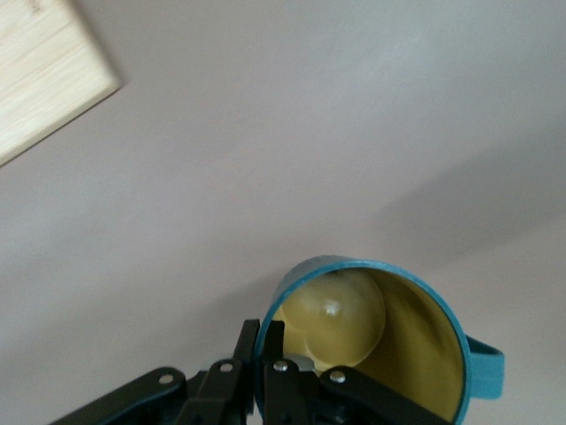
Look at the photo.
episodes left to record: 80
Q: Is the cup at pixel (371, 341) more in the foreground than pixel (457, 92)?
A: Yes
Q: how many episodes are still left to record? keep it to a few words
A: 80 episodes
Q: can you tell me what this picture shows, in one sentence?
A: a black gripper is at a blue mug with a yellow inside on a pale grey surface, with the corner of a light wooden board at the top left.
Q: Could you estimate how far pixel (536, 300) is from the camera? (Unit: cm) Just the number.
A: 34.0
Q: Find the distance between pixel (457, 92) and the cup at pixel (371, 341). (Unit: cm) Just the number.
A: 24.2
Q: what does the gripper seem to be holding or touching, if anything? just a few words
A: the blue mug's rim
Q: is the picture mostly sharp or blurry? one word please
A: soft
